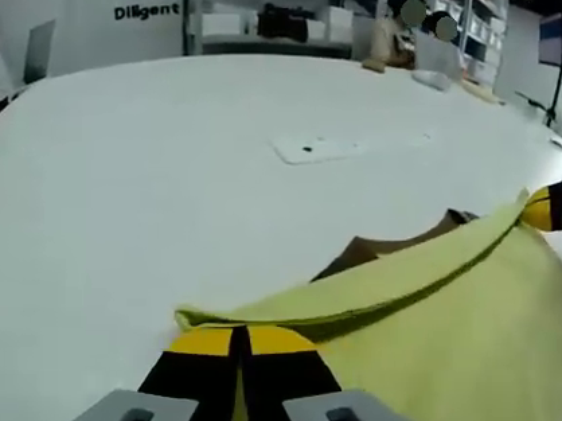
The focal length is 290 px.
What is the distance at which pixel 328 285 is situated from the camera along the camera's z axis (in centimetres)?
14.2

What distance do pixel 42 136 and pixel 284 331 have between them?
37.8 centimetres

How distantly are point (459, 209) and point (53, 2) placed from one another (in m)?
2.455

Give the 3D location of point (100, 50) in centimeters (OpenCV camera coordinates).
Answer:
(-137.6, -126.1, 164.7)

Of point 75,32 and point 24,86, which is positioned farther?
point 75,32

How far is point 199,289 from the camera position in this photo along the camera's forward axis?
14.9 centimetres

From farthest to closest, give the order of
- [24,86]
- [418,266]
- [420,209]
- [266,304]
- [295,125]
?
[24,86] → [295,125] → [420,209] → [418,266] → [266,304]

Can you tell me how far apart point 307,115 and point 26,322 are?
0.380 m

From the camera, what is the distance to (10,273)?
0.399 ft

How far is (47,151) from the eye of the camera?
0.240m

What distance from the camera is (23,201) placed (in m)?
0.174

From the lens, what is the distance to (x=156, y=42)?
6.089 feet

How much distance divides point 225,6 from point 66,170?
1.959 m

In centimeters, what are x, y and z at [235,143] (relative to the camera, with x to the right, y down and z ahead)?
(-4.6, -6.9, 28.7)

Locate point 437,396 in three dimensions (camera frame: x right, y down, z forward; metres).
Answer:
(0.079, 0.089, 0.101)

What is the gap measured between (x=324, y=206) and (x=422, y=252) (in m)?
0.084

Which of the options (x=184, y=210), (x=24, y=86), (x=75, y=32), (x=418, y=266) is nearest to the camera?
(x=418, y=266)

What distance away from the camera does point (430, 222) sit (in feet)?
0.729

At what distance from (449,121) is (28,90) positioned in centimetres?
96.5

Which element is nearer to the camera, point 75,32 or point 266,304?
point 266,304

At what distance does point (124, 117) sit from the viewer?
0.318 m

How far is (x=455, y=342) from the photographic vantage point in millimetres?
126

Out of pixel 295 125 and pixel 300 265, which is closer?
pixel 300 265
